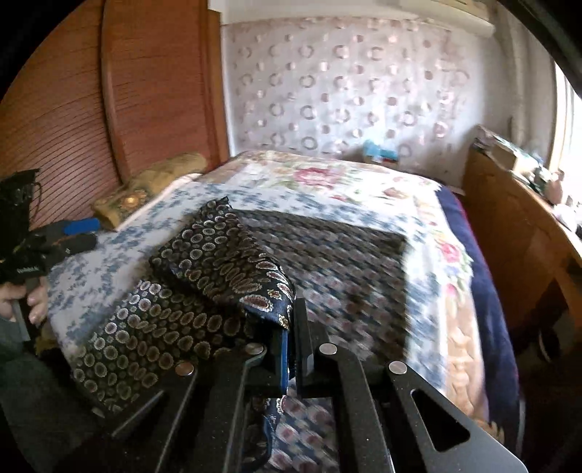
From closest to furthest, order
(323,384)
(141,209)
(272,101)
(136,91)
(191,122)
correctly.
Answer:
(323,384), (141,209), (136,91), (191,122), (272,101)

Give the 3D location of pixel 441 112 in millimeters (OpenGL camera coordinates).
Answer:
(1246, 1113, -1276)

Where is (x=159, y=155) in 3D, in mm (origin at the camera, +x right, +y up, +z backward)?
(-663, 483, -951)

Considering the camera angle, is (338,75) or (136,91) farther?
(338,75)

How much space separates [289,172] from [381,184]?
534 millimetres

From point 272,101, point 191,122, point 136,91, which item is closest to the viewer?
point 136,91

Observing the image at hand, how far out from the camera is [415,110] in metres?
1.38

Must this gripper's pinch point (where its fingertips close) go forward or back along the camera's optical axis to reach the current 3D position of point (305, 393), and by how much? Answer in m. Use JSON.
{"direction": "back", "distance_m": 0.059}

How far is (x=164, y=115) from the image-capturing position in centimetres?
88.4

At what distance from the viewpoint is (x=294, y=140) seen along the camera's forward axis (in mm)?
1959

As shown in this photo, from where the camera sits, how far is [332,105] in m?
1.64

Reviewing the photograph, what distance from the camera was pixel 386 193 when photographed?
42.45 inches

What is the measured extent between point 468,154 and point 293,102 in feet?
5.36

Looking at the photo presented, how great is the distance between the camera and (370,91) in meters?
1.44

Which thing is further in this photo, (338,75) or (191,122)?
(338,75)

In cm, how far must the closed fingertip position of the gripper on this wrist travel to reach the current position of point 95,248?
46.1

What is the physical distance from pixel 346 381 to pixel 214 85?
5.398 ft

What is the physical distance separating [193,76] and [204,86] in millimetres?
113

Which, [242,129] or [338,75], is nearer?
[338,75]

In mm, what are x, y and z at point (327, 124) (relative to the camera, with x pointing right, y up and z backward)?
(339, 1105, -1762)

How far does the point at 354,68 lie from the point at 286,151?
3.433 ft

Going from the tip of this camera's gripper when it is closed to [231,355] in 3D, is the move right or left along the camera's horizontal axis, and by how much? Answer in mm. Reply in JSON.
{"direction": "left", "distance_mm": 23}

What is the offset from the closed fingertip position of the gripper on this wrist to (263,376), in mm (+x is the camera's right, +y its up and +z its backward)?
(-10, -9, 57)

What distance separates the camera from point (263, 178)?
3.978 ft

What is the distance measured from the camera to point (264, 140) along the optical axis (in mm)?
2058

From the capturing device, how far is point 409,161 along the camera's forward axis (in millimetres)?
1664

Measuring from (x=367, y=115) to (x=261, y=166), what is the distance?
1069mm
